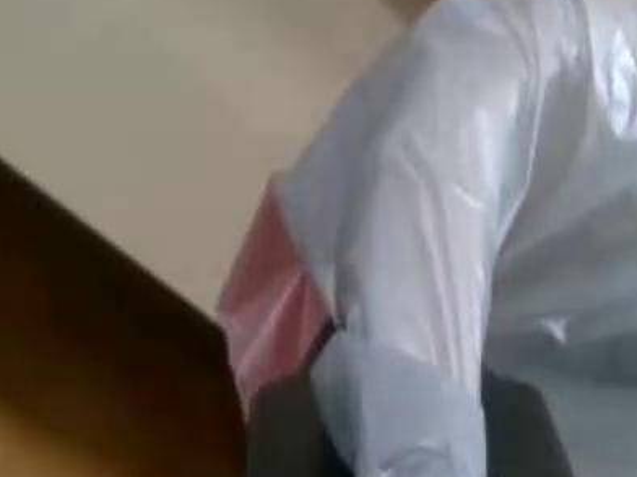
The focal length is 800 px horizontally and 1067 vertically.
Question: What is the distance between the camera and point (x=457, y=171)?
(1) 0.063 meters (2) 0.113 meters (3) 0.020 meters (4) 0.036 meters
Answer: (2) 0.113 meters

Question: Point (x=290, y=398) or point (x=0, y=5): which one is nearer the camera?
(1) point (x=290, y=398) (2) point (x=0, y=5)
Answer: (1) point (x=290, y=398)

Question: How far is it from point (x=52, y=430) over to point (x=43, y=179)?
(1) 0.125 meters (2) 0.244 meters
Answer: (2) 0.244 meters

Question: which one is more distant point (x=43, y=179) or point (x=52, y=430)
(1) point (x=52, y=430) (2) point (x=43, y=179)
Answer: (1) point (x=52, y=430)

